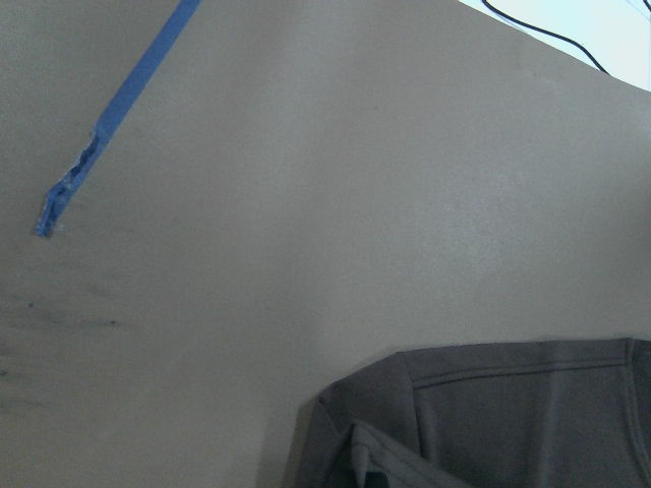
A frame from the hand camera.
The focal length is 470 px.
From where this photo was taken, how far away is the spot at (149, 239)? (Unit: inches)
8.6 in, roughly.
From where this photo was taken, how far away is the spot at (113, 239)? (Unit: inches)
8.4 in, roughly.
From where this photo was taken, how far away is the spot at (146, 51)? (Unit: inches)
9.9 in, roughly.
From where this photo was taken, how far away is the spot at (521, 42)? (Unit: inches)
12.9 in, roughly.
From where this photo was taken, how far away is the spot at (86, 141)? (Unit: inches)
8.9 in, roughly.
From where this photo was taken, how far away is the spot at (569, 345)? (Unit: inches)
9.9 in, roughly.
